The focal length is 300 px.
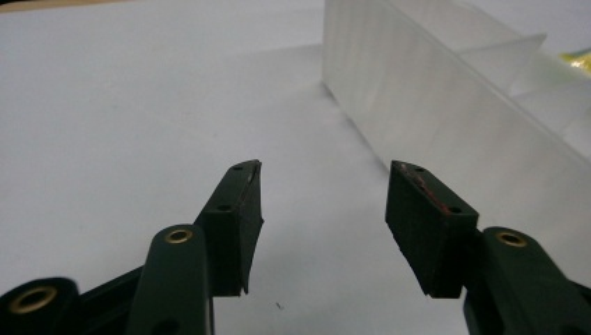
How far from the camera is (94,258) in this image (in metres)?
0.16

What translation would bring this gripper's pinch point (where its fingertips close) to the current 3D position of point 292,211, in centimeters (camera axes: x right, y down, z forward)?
(-1.2, 2.0, 7.4)

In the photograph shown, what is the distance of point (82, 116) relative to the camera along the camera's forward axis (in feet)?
0.74

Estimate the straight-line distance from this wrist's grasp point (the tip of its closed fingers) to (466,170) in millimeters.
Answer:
73

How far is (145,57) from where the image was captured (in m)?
0.28

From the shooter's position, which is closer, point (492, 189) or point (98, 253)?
point (492, 189)

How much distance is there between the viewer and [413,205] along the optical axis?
8.8 cm

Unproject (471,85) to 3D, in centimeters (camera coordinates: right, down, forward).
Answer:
(7.2, -3.3, 12.3)

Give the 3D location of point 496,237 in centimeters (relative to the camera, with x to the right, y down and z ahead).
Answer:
(4.5, 1.6, 6.7)

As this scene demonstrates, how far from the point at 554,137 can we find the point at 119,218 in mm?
208

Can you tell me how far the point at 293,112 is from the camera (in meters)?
0.25

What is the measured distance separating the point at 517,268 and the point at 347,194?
0.466 ft

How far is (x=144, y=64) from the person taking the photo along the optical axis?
274 mm

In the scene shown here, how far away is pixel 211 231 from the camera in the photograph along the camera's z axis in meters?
0.07

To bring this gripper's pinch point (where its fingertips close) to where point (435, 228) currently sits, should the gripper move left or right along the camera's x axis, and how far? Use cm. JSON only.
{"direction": "right", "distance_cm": 2.6}

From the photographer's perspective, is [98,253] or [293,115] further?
[293,115]

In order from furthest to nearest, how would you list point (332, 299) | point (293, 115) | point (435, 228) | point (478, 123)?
point (293, 115) > point (332, 299) > point (478, 123) > point (435, 228)

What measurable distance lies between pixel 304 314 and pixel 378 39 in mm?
155

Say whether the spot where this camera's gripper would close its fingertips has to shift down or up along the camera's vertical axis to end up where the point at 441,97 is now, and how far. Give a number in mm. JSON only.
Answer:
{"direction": "up", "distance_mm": 40}

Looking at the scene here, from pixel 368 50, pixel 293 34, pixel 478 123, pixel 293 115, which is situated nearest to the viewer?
pixel 478 123

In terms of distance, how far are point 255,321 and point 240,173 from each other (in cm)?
9.1

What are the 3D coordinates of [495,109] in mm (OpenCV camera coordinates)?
(77, -22, 116)

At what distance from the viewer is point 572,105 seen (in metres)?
0.19

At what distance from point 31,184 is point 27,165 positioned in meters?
0.02

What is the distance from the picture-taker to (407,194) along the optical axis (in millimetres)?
91

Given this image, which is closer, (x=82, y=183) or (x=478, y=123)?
(x=478, y=123)

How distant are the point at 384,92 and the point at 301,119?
7.6 centimetres
